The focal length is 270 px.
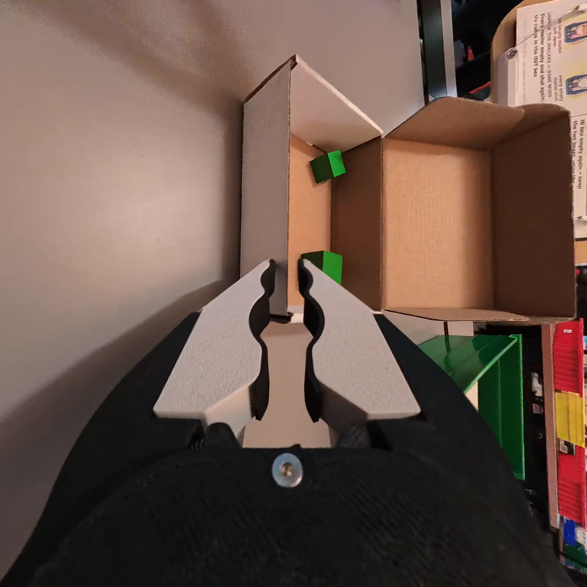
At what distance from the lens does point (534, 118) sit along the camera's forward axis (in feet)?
0.66

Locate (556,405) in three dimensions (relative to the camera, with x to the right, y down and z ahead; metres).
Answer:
(1.408, 0.599, 1.479)

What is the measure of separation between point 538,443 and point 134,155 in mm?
2249

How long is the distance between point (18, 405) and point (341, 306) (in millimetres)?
144

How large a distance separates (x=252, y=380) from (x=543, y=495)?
2.36 metres

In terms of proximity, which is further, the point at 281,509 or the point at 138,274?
the point at 138,274

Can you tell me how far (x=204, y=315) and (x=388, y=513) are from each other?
0.07 m

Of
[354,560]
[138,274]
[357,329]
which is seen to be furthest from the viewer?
[138,274]

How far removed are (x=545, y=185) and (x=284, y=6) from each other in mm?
254

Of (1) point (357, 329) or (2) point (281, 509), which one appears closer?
(2) point (281, 509)

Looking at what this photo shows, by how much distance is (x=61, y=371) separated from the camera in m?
0.12

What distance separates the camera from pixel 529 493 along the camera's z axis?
1628mm

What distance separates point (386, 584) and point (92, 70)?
210mm

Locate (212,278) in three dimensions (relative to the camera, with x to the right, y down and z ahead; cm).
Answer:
(-5.4, -1.0, 17.3)

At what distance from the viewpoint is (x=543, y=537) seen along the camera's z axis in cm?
4.8

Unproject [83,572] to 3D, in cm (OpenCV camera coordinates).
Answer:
(-3.1, 4.0, 3.9)

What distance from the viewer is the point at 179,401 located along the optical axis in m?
0.07

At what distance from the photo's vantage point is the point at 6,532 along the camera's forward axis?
111 millimetres

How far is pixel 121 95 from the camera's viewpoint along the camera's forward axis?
0.14 meters

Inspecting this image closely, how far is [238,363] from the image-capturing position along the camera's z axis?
0.08m

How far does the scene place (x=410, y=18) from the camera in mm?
376

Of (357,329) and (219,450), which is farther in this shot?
(357,329)

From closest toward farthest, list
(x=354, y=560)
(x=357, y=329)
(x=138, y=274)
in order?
(x=354, y=560) < (x=357, y=329) < (x=138, y=274)
